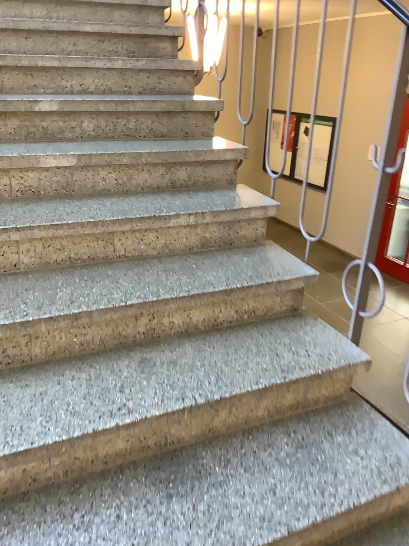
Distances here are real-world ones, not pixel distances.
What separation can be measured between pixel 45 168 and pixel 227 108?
2.83 feet

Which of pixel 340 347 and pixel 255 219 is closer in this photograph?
pixel 340 347

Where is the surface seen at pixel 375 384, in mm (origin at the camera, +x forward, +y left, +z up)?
(3973, -1498, -1021)

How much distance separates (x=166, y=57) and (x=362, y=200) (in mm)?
1458

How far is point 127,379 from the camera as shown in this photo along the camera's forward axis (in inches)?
49.7

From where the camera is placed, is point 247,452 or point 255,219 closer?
point 247,452

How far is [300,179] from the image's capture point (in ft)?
5.35

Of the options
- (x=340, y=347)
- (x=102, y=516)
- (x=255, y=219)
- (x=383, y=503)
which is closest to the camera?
(x=102, y=516)

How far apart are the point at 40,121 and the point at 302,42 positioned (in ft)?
3.63

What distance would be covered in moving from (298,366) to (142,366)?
0.46m

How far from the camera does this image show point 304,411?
4.52ft

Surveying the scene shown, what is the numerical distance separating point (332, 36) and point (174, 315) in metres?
1.00

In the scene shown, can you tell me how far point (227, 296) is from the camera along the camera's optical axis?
147 cm

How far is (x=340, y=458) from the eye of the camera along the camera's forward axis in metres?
1.24

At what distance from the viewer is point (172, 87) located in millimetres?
2279

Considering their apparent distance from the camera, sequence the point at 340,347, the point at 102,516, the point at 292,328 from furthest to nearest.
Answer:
the point at 292,328
the point at 340,347
the point at 102,516

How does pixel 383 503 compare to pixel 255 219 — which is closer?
pixel 383 503

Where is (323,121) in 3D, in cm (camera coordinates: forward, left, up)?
(149, -39, 48)

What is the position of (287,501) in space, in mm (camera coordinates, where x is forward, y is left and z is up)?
(1101, -203, -567)

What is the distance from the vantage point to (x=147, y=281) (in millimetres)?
1469

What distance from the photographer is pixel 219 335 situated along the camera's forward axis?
4.96 ft

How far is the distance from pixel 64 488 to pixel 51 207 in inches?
36.8

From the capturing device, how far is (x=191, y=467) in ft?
3.94
